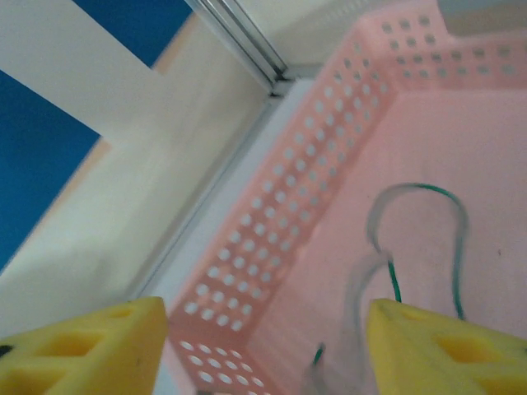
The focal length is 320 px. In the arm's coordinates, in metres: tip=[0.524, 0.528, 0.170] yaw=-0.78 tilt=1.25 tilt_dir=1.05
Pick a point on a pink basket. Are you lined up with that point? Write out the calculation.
Pink basket: at (384, 118)
Where the gripper would land if lowered straight down: (414, 386)
Error right in the image ≈ 0.036 m, after correcting for the viewing angle (in raw pixels, the point is left of the landing spot)
Error up in the image ≈ 0.206 m
Image right, in the arm's axes = (cos(yaw), sin(yaw)) = (cos(-0.78), sin(-0.78)) = (0.711, -0.703)
Image up, in the arm's axes = (-sin(yaw), cos(yaw)) = (0.703, 0.711)
Move = error right × image right + error up × image up = 0.036 × (0.711, -0.703) + 0.206 × (0.703, 0.711) = (0.170, 0.121) m
Target = tip + move = (0.524, 0.528) + (0.170, 0.121) = (0.694, 0.649) m
Distance to move = √(0.170² + 0.121²) = 0.209 m
Lined up (within 0.02 m)? 0.209 ≥ 0.02, so no
